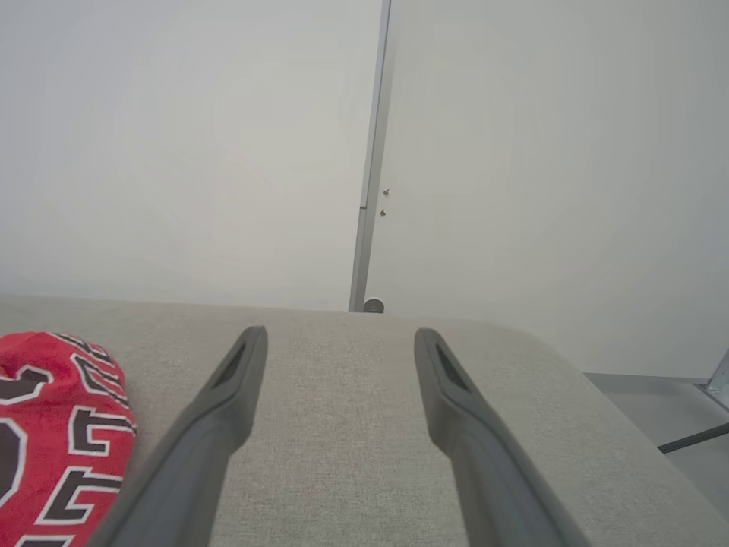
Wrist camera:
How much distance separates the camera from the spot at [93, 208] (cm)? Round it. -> Looks like 57 centimeters.
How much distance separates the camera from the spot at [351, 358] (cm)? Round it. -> Looks like 37 centimeters.
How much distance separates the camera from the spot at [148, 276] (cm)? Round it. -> Looks like 63 centimeters.
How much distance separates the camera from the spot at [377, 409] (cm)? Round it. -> Looks like 31 centimeters.
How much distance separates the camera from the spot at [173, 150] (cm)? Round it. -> Looks like 54 centimeters.
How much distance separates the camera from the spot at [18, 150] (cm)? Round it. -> Looks like 51 centimeters.
